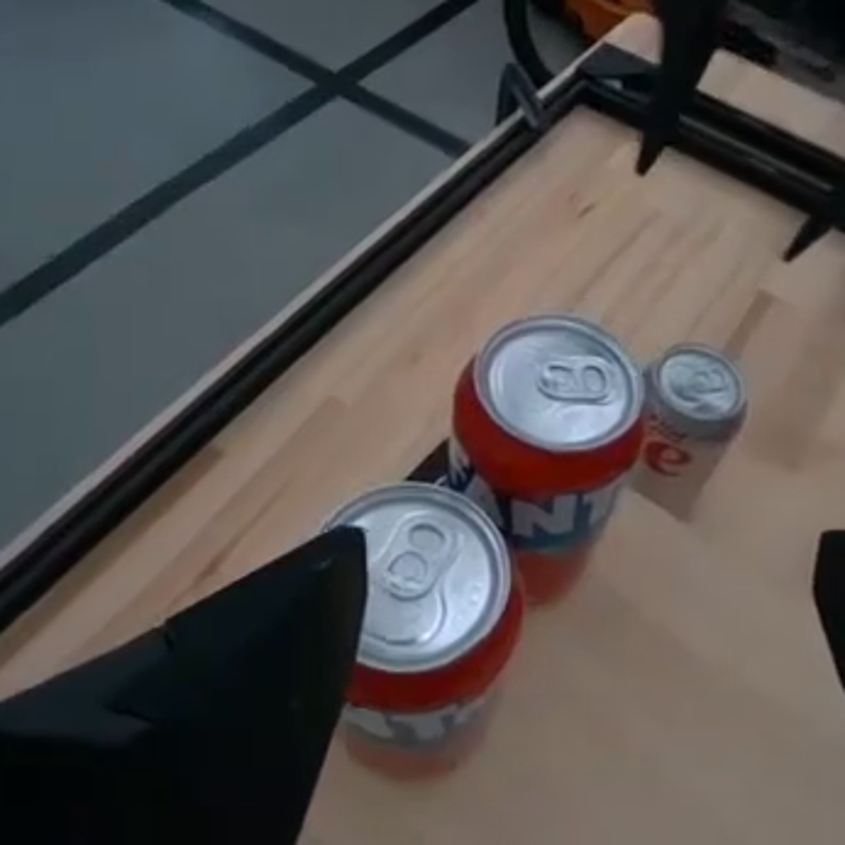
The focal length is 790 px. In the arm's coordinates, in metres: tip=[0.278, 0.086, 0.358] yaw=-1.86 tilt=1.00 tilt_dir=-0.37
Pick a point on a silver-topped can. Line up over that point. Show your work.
Silver-topped can: pixel (443, 606)
Going straight down, the gripper lands: below the image
Offset right in the image ≈ -0.020 m
Offset up in the image ≈ 0.037 m
Image right, in the arm's axes = (cos(yaw), sin(yaw)) = (cos(-1.86), sin(-1.86)) = (-0.285, -0.958)
Image up, in the arm's axes = (-sin(yaw), cos(yaw)) = (0.958, -0.285)
Move = offset right × image right + offset up × image up = -0.020 × (-0.285, -0.958) + 0.037 × (0.958, -0.285) = (0.041, 0.009) m
New position = tip + move = (0.278, 0.086) + (0.041, 0.009) = (0.319, 0.095) m
Length of the move = √(0.041² + 0.009²) = 0.042 m
Lined up to begin with (within 0.02 m)? 0.042 ≥ 0.02, so no
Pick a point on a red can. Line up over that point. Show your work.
Red can: pixel (548, 401)
Going straight down, the gripper lands: below the image
Offset right in the image ≈ 0.008 m
Offset up in the image ≈ 0.104 m
Image right, in the arm's axes = (cos(yaw), sin(yaw)) = (cos(-1.86), sin(-1.86)) = (-0.285, -0.958)
Image up, in the arm's axes = (-sin(yaw), cos(yaw)) = (0.958, -0.285)
Move = offset right × image right + offset up × image up = 0.008 × (-0.285, -0.958) + 0.104 × (0.958, -0.285) = (0.097, -0.037) m
New position = tip + move = (0.278, 0.086) + (0.097, -0.037) = (0.375, 0.049) m
Length of the move = √(0.097² + (-0.037)²) = 0.104 m
Lined up to begin with (within 0.02 m)? 0.104 ≥ 0.02, so no
